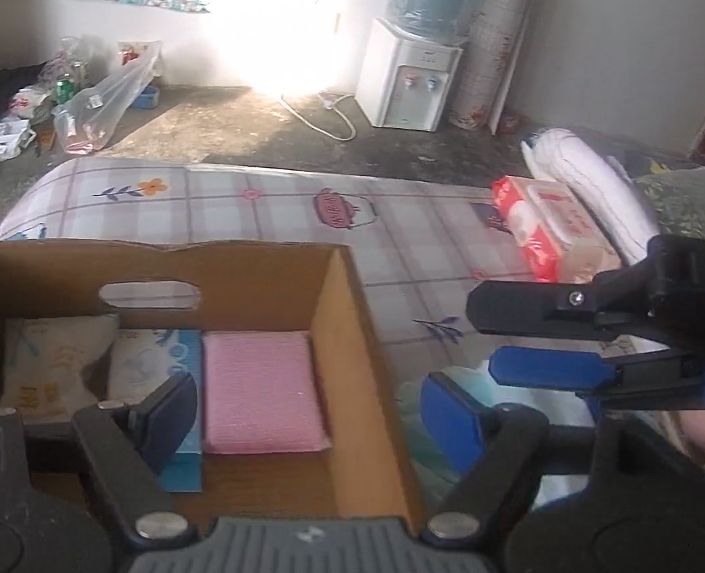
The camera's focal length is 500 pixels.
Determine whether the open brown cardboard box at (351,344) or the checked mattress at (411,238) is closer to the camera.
The nearer one is the open brown cardboard box.
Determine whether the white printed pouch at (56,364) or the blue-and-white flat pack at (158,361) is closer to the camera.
The nearer one is the white printed pouch.
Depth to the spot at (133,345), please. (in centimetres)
Roughly 36.5 centimetres.
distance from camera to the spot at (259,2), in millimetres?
Its depth is about 1540 millimetres.
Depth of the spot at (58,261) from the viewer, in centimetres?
Somewhere near 31.4 centimetres.
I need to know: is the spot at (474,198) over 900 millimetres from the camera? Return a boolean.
False
